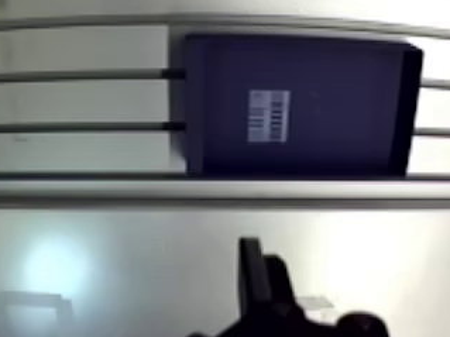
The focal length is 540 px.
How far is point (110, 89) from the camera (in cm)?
48.1
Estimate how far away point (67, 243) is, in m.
0.536
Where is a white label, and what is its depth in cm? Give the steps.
Pixel: (268, 106)
Edge pixels: (267, 143), (269, 91)
Size in pixels = √((269 - 267)² + (143 - 91)²) = 52 px
Physical size ≈ 4.9 cm
Depth = focal length × physical size / size in pixels = 540 × 4.9 / 52 = 50.9 cm
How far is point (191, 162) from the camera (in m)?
0.481
